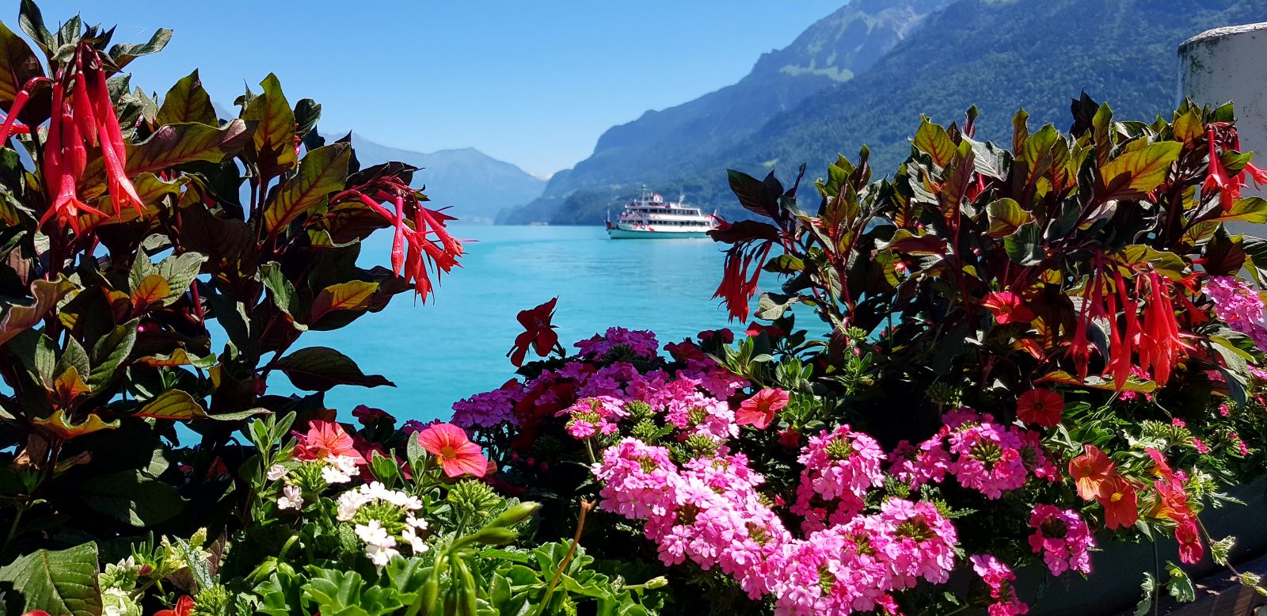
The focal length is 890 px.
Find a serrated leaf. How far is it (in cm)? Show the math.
Position in the image: (326, 370)
Edges: (278, 363), (394, 384)
Span in the image = √((394 - 278)² + (384 - 363)²) = 118 px
True span ≈ 7.2 cm
Depth = focal length · true span / span in the image = 890 · 7.2 / 118 = 54.3 cm
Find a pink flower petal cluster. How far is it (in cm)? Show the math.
Position in the image: (836, 477)
Edges: (804, 529), (863, 434)
Span in the image = √((863 - 804)² + (529 - 434)²) = 112 px
True span ≈ 6.9 cm
Depth = focal length · true span / span in the image = 890 · 6.9 / 112 = 54.8 cm
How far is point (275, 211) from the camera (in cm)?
52.2
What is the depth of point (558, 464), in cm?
58.3
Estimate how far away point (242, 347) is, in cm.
52.0
